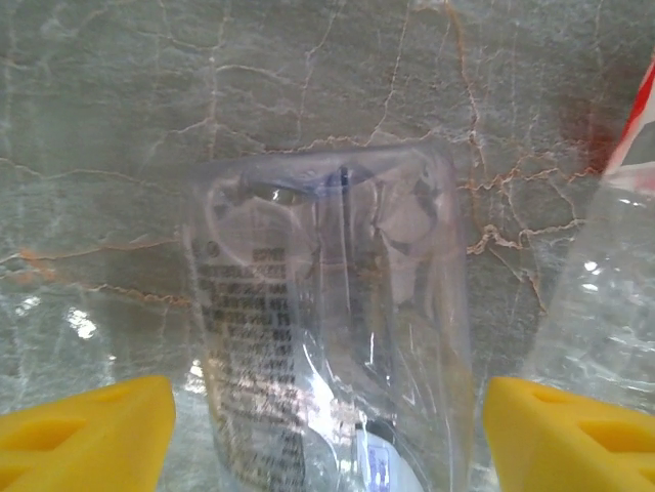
Which one is more distant from the lens: pixel column 15, row 70 or pixel column 646, row 245? Answer: pixel column 646, row 245
From where this photo was taken, how far away is pixel column 533, row 51? No need to be exact. Answer: about 11 centimetres
depth from camera for pixel column 495, row 374
No need to be exact. Answer: about 13 centimetres
Tell which is farther away: pixel column 62, row 309 or pixel column 511, row 437. Answer: pixel column 62, row 309
Pixel column 511, row 437 to pixel column 646, row 245, how far? No need to be exact. Answer: about 9 centimetres
how far away is pixel column 117, row 200 from the camera in this shot
No need to be exact. Answer: about 10 centimetres
How much distance lies between pixel column 15, row 70 and pixel column 495, row 374, point to point? No need to be exact. Answer: about 15 centimetres
Using depth, how far is pixel column 533, row 51 from pixel column 62, row 309? No need to be exact. Answer: about 14 centimetres
